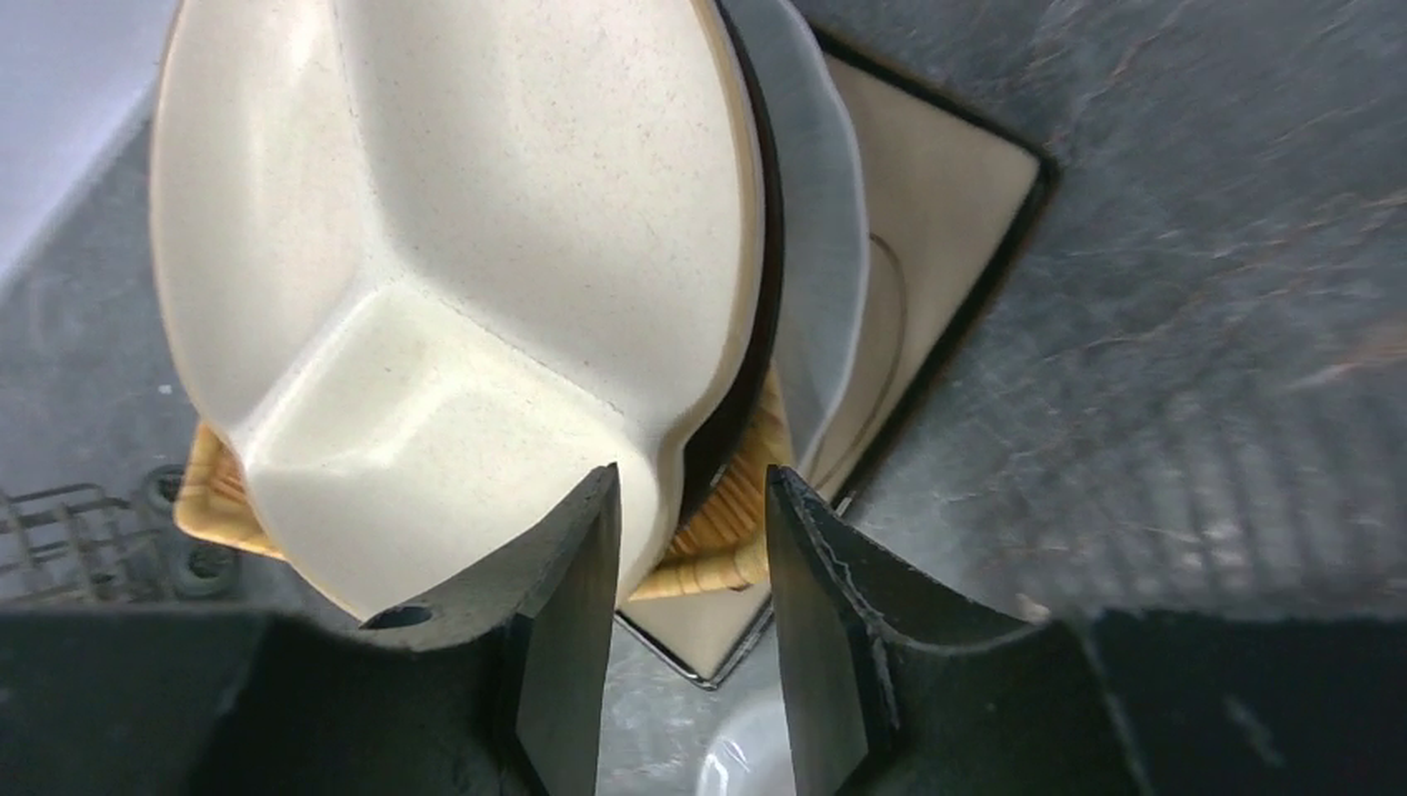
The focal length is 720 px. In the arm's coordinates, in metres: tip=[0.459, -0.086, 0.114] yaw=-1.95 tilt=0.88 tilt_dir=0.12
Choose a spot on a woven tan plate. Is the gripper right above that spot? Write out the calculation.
Woven tan plate: at (732, 556)
Where the gripper would land: (773, 446)
Error right in the picture ≈ -0.009 m
Error up in the picture ≈ -0.029 m
Picture right, in the arm's axes = (cos(yaw), sin(yaw)) = (cos(-1.95), sin(-1.95)) = (-0.370, -0.929)
Picture up, in the arm's axes = (-sin(yaw), cos(yaw)) = (0.929, -0.370)
Move = error right · picture right + error up · picture up = -0.009 · (-0.370, -0.929) + (-0.029) · (0.929, -0.370) = (-0.024, 0.019) m
Target = tip + move = (0.459, -0.086) + (-0.024, 0.019) = (0.435, -0.067) m
Distance to move = √((-0.024)² + 0.019²) = 0.031 m
Lined up (within 0.02 m)? 0.031 ≥ 0.02, so no
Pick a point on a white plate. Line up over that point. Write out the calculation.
White plate: at (820, 249)
Where the gripper would land: (773, 446)
Error right in the picture ≈ 0.007 m
Error up in the picture ≈ 0.050 m
Picture right, in the arm's axes = (cos(yaw), sin(yaw)) = (cos(-1.95), sin(-1.95)) = (-0.370, -0.929)
Picture up, in the arm's axes = (-sin(yaw), cos(yaw)) = (0.929, -0.370)
Move = error right · picture right + error up · picture up = 0.007 · (-0.370, -0.929) + 0.050 · (0.929, -0.370) = (0.044, -0.025) m
Target = tip + move = (0.459, -0.086) + (0.044, -0.025) = (0.503, -0.111) m
Distance to move = √(0.044² + (-0.025)²) = 0.051 m
Already lined up (within 0.02 m)? 0.051 ≥ 0.02, so no
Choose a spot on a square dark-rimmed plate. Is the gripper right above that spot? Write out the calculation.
Square dark-rimmed plate: at (938, 218)
Where the gripper would land: (773, 446)
Error right in the picture ≈ 0.029 m
Error up in the picture ≈ 0.060 m
Picture right, in the arm's axes = (cos(yaw), sin(yaw)) = (cos(-1.95), sin(-1.95)) = (-0.370, -0.929)
Picture up, in the arm's axes = (-sin(yaw), cos(yaw)) = (0.929, -0.370)
Move = error right · picture right + error up · picture up = 0.029 · (-0.370, -0.929) + 0.060 · (0.929, -0.370) = (0.045, -0.049) m
Target = tip + move = (0.459, -0.086) + (0.045, -0.049) = (0.504, -0.135) m
Distance to move = √(0.045² + (-0.049)²) = 0.067 m
Lined up (within 0.02 m)? 0.067 ≥ 0.02, so no
